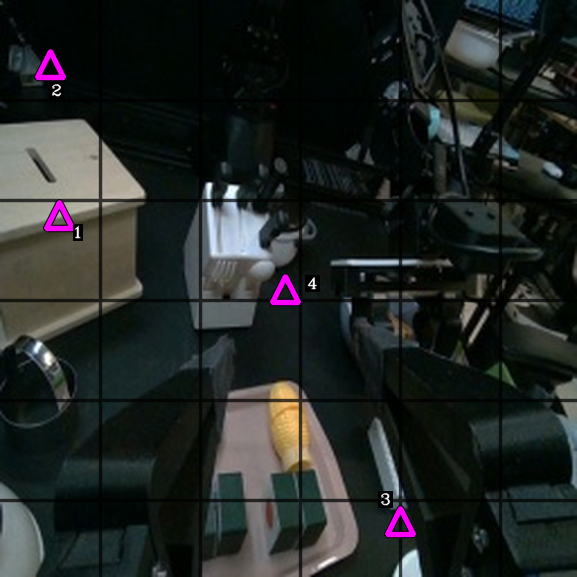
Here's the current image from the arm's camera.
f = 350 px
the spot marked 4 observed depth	51.0 centimetres
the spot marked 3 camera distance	34.3 centimetres
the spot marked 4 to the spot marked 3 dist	26.5 centimetres
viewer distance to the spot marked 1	31.8 centimetres
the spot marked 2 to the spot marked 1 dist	55.0 centimetres
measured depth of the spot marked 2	70.0 centimetres
